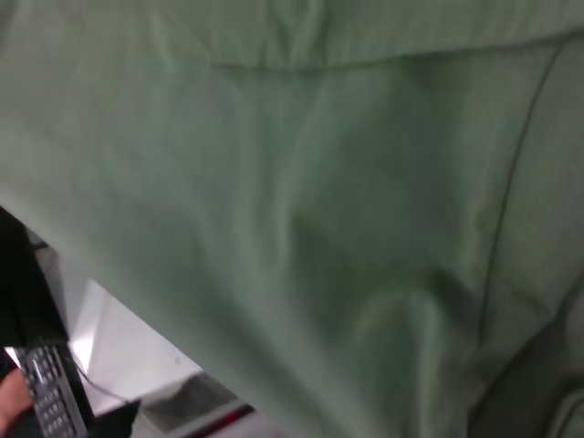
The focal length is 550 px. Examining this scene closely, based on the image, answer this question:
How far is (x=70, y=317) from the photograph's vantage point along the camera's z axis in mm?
790

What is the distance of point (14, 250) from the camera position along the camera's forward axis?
770 mm

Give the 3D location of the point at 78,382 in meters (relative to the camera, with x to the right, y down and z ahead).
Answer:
(-0.296, 0.218, 0.754)

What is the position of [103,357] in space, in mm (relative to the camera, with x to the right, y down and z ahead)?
(-262, 184, 755)

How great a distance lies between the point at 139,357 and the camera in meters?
0.713

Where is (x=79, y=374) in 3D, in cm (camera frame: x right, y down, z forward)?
(-29.6, 20.9, 76.1)

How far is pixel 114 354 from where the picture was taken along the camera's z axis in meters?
0.740

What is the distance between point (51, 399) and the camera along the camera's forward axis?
2.511 ft

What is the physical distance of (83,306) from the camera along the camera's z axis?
2.541 feet

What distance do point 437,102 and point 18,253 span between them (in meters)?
0.707

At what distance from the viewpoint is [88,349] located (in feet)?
2.522

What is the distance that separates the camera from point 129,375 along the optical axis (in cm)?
73.0

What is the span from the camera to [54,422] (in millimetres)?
768
